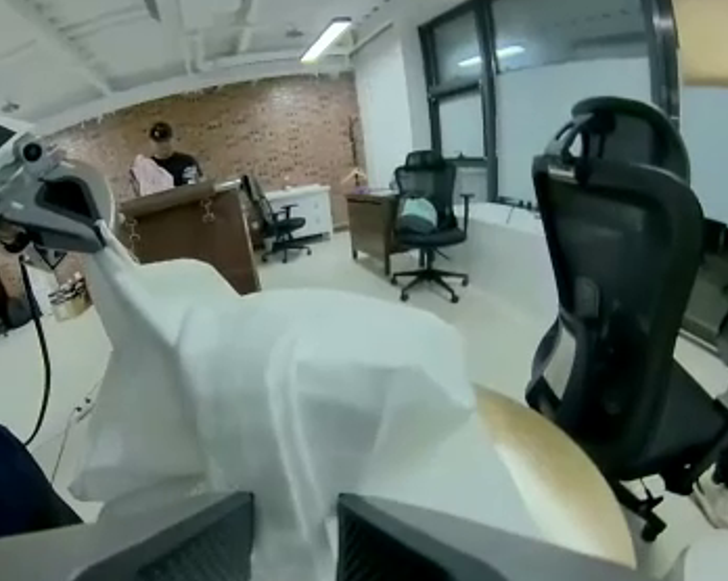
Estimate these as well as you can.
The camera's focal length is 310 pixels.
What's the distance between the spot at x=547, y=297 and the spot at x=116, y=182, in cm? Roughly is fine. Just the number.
505
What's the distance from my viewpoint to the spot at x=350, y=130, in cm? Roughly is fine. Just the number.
473
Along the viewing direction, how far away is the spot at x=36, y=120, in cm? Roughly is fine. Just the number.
268
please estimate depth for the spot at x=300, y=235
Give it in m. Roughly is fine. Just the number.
4.45
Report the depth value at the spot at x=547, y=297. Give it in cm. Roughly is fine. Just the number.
211
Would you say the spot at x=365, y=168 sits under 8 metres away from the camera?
Yep
